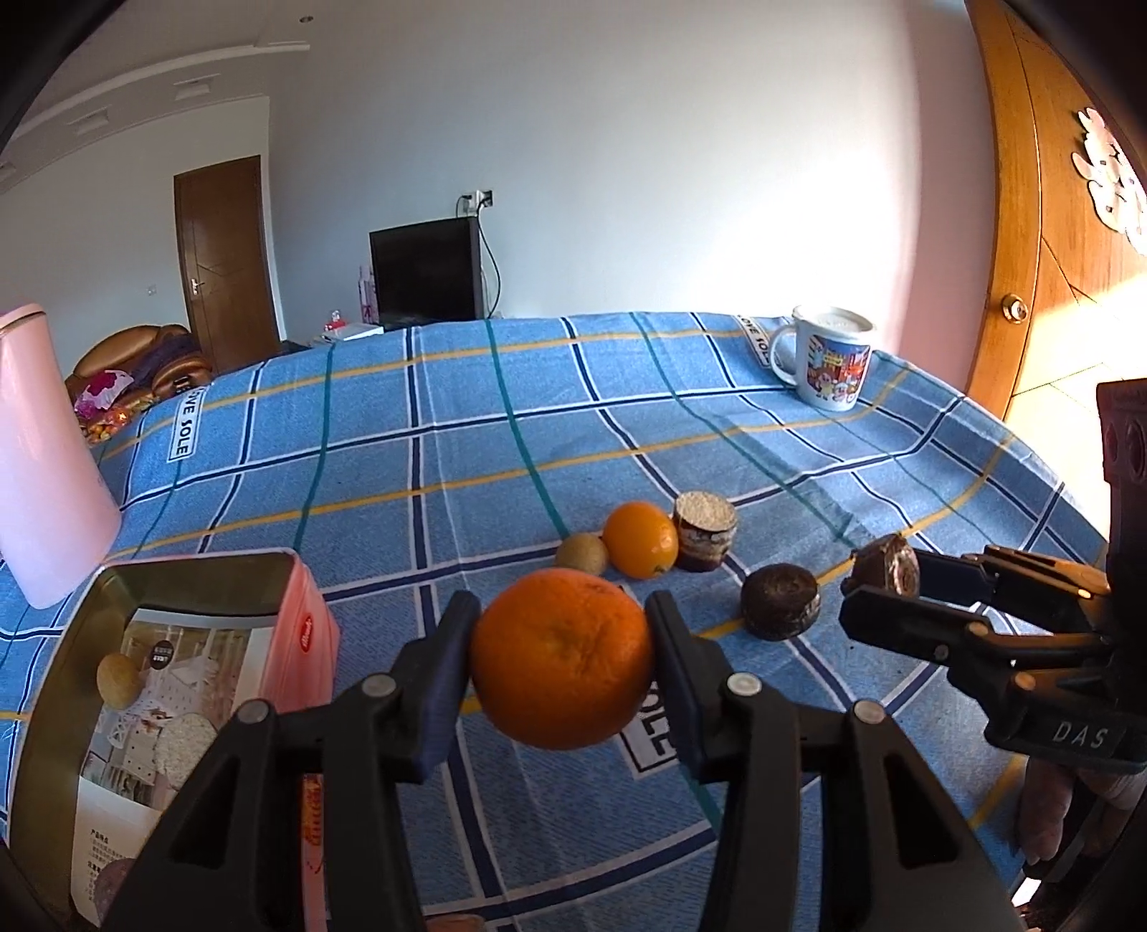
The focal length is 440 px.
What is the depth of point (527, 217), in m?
1.375
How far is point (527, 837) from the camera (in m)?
0.109
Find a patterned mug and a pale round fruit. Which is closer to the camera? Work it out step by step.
Patterned mug: pixel (834, 338), depth ≈ 35.0 cm
Pale round fruit: pixel (583, 551), depth ≈ 20.1 cm
Depths: 20.1 < 35.0
Answer: pale round fruit
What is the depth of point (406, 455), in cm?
31.1
